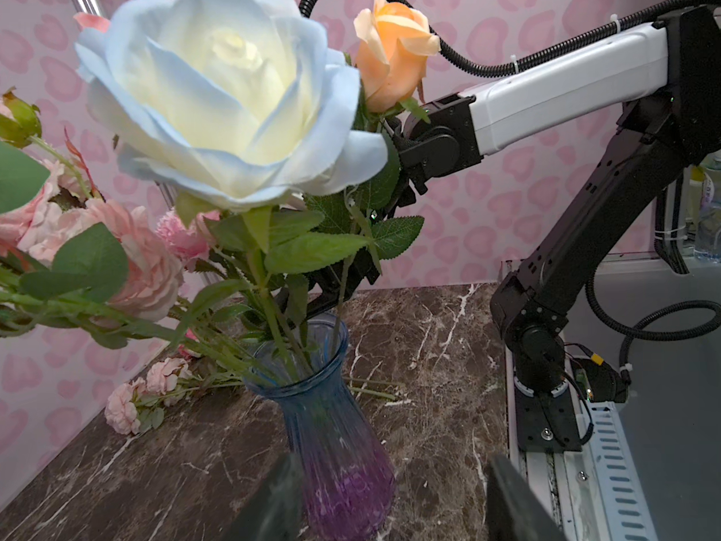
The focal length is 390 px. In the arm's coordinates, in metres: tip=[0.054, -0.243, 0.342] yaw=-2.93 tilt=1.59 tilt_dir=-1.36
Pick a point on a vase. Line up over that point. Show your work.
Vase: pixel (330, 449)
Going straight down, the gripper lands: below the image
Error right in the image ~ -0.104 m
Error up in the image ~ 0.192 m
Image right, in the arm's axes = (cos(yaw), sin(yaw)) = (cos(-2.93), sin(-2.93)) = (-0.978, -0.210)
Image up, in the arm's axes = (-sin(yaw), cos(yaw)) = (0.210, -0.978)
Move = error right * image right + error up * image up = -0.104 * (-0.978, -0.210) + 0.192 * (0.210, -0.978) = (0.142, -0.166) m
Goal = tip + move = (0.054, -0.243) + (0.142, -0.166) = (0.196, -0.409) m
Distance to move = sqrt(0.142**2 + (-0.166)**2) = 0.218 m
Lined up before the move (within 0.02 m)? 0.218 >= 0.02, so no
